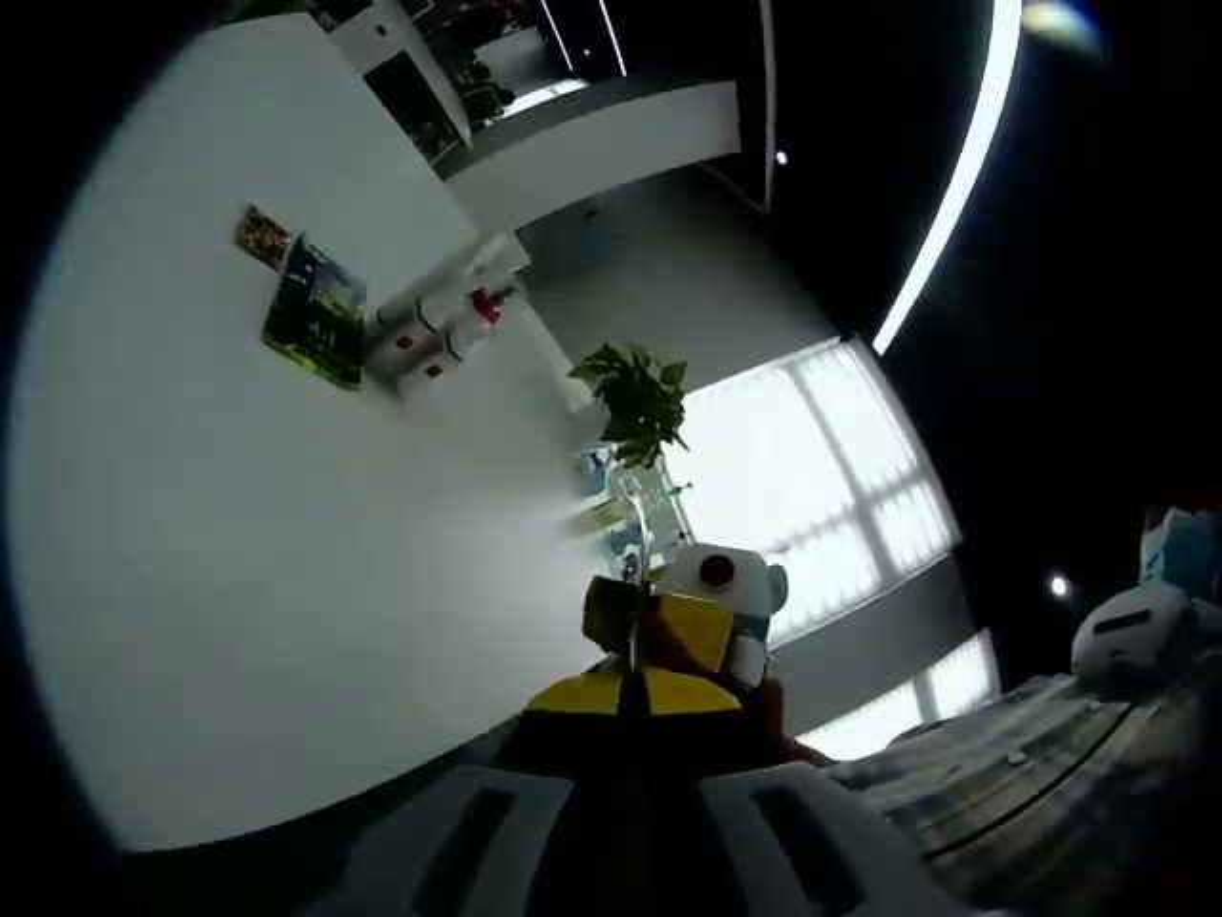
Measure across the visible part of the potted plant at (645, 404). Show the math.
Real span: about 30.9 cm
Edges: (618, 350), (664, 442)
Span in pixels = sqrt((664 - 618)^2 + (442 - 350)^2) = 103 px
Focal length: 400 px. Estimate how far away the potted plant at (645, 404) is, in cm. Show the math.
Depth = focal length * real span / span in pixels = 400 * 30.9 / 103 = 120.0 cm
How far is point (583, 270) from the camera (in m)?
2.935
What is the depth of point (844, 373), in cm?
249.5
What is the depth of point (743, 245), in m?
2.781
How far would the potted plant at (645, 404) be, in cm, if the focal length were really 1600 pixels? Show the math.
Depth = focal length * real span / span in pixels = 1600 * 30.9 / 103 = 480.0 cm
